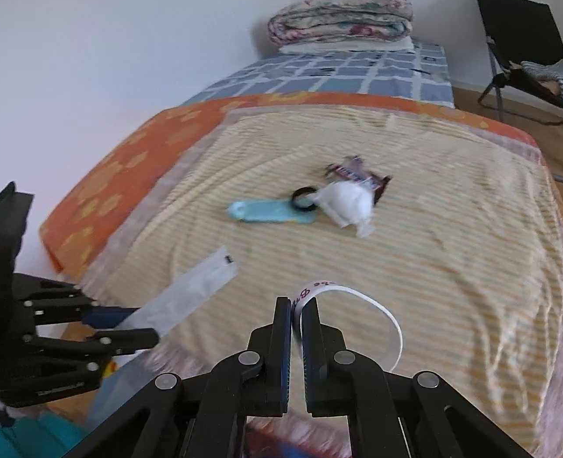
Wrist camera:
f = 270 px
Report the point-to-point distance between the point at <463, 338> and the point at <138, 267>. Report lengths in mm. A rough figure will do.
around 367 mm
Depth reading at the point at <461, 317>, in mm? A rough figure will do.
around 185 mm
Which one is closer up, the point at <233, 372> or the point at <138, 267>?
the point at <233, 372>
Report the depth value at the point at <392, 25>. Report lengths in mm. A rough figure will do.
around 885 mm
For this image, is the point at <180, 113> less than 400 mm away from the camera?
no
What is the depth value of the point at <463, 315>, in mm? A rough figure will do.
around 186 mm
